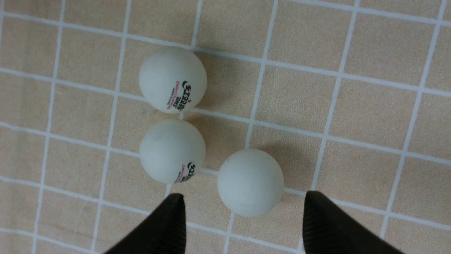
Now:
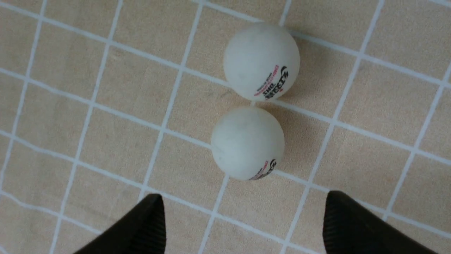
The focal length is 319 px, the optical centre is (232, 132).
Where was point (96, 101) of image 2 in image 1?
[51, 131]
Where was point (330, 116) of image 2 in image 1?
[248, 117]
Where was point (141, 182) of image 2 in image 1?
[98, 197]
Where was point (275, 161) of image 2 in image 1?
[192, 163]
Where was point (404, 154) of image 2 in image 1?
[317, 141]
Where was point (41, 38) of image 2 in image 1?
out of view
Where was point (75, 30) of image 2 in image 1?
[26, 74]
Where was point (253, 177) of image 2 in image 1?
[177, 180]
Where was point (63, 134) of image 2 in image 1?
[28, 164]
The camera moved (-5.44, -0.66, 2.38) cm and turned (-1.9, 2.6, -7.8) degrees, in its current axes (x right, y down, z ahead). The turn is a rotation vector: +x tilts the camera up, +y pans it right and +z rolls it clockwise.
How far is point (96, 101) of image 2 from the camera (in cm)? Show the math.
Same point in image 1: (51, 131)
Lens distortion: small
Without the rotation = (51, 131) rotated by (1.9, -2.6, 7.8) degrees = (34, 94)
Disparity in x = 34 - 96 = -62 px
Pixels from centre = 34 - 232 = -198 px
Depth = (focal length × move right - pixels from centre × move ahead) / disparity = (319 × (-5.44) - (-198) × 2.38) / (-62) = (-1735.36 - (-471.24)) / (-62) = -1264.12 / (-62) = 20.4 cm
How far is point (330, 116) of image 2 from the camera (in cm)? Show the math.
Same point in image 1: (248, 117)
Lens distortion: small
Without the rotation = (248, 117) rotated by (1.9, -2.6, 7.8) degrees = (236, 108)
Disparity in x = 236 - 330 = -94 px
Pixels from centre = 236 - 232 = 4 px
Depth = (focal length × move right - pixels from centre × move ahead) / disparity = (319 × (-5.44) - 4 × 2.38) / (-94) = (-1735.36 - 9.52) / (-94) = -1744.88 / (-94) = 18.6 cm
